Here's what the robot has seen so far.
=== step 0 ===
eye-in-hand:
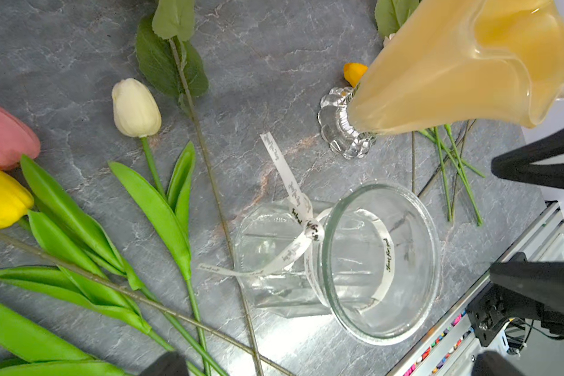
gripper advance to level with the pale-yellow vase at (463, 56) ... 15.3 centimetres
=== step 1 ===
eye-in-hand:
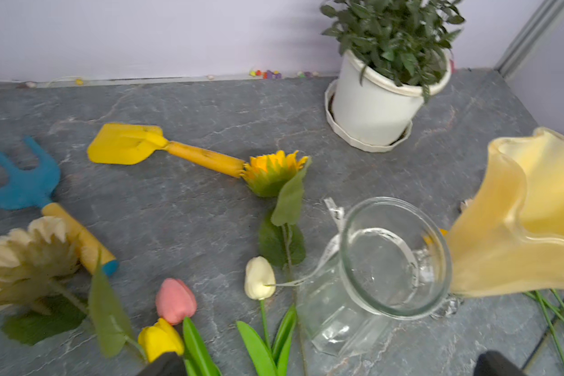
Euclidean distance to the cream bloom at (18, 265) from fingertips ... 31.5 centimetres
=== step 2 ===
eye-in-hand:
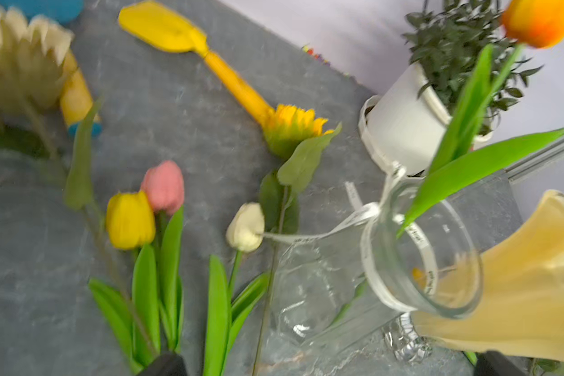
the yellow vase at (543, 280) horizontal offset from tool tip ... Right by 16.2 centimetres
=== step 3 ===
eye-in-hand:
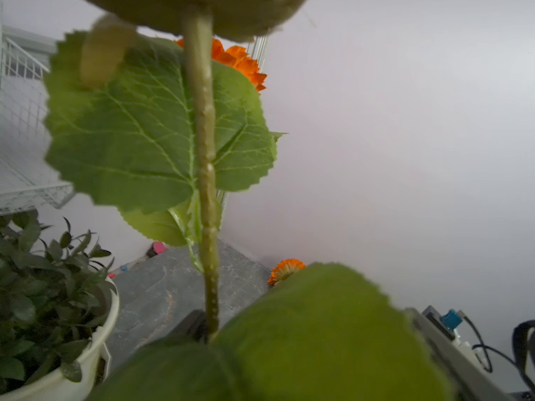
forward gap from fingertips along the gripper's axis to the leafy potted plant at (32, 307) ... 8.0 centimetres
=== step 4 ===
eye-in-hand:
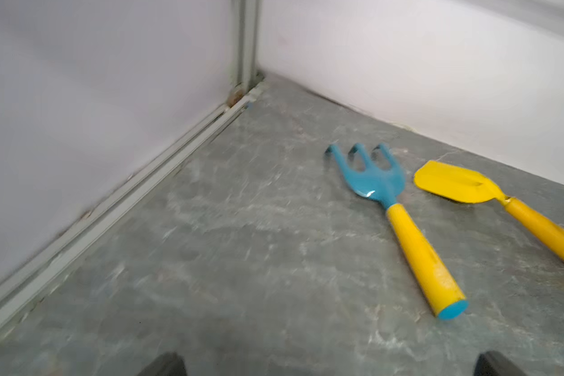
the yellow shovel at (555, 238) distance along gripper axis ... 19.4 centimetres
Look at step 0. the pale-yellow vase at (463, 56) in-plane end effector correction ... Right by 9.1 centimetres and up by 7.5 centimetres
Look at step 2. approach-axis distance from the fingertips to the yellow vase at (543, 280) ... 11.1 centimetres
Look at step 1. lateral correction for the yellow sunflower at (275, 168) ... Left
